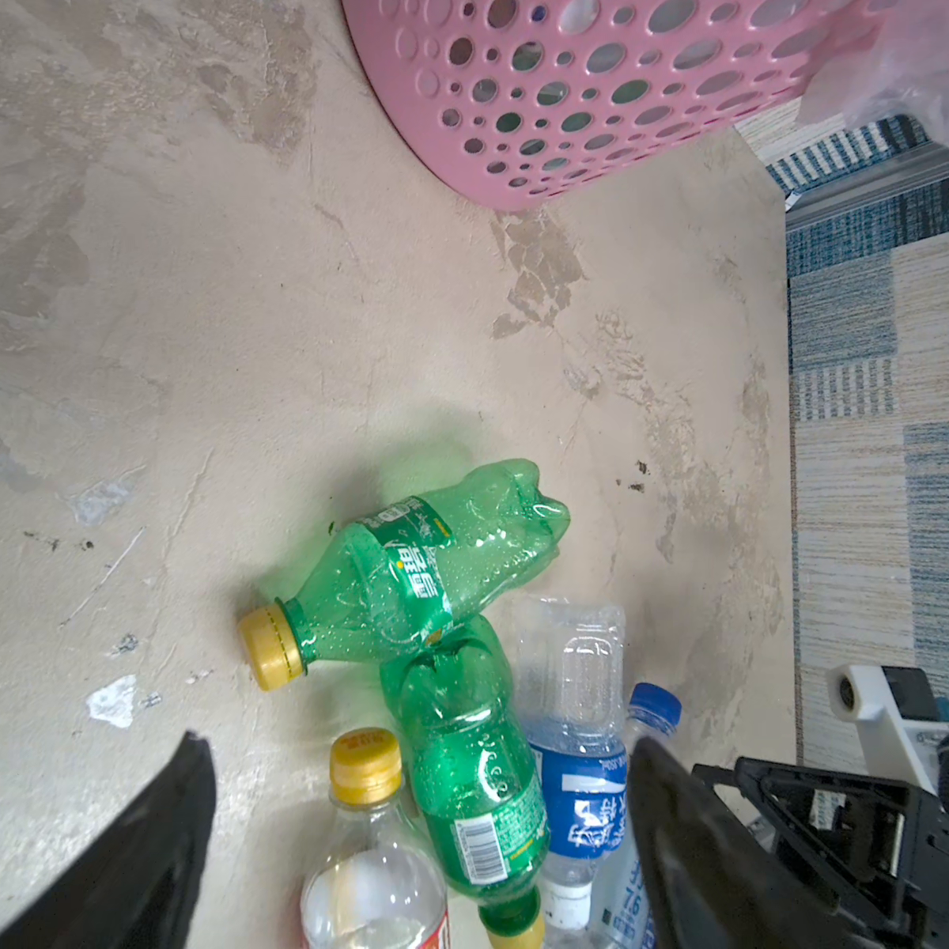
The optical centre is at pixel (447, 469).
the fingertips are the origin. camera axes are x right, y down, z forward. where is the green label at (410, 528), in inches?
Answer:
(-0.1, -0.9, 5.3)
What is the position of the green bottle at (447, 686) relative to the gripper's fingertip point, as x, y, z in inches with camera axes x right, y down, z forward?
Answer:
(0.5, 1.6, 5.4)
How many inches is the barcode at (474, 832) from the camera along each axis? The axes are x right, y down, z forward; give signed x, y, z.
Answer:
(0.9, 6.0, 9.2)
